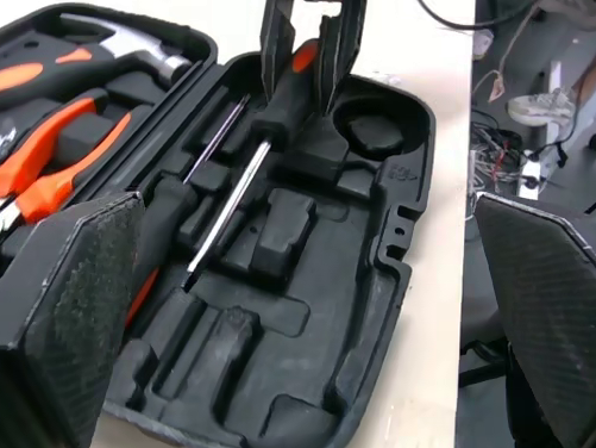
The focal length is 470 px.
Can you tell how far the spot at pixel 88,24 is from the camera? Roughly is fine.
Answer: around 32 cm
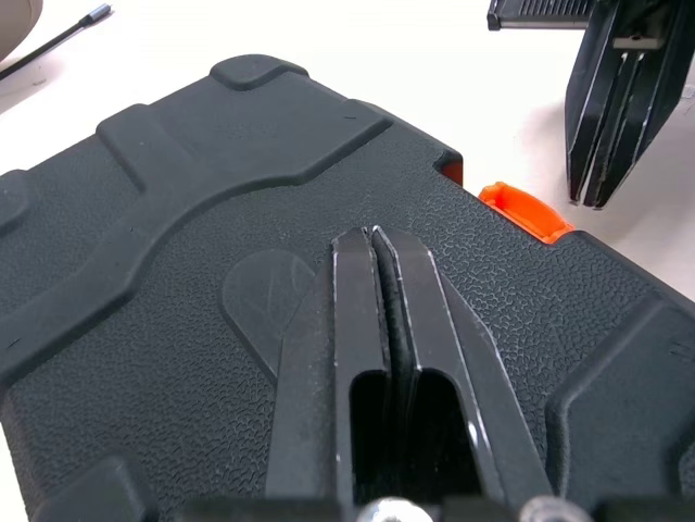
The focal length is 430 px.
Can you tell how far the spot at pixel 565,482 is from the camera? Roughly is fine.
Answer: around 8 cm
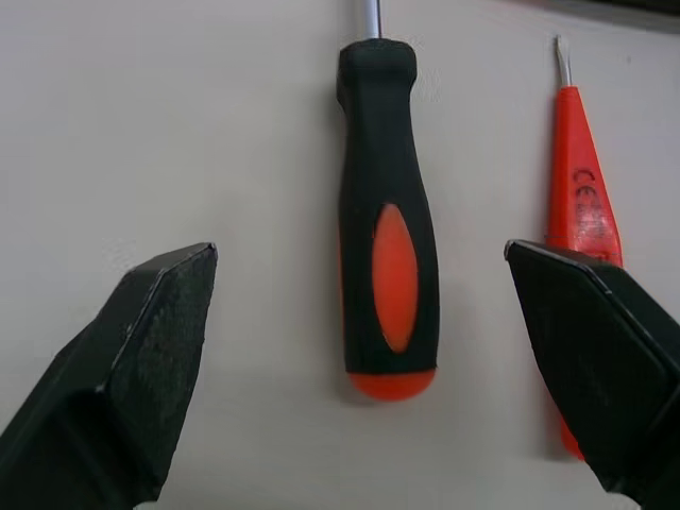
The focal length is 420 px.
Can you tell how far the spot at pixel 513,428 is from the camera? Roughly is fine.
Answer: around 11 cm
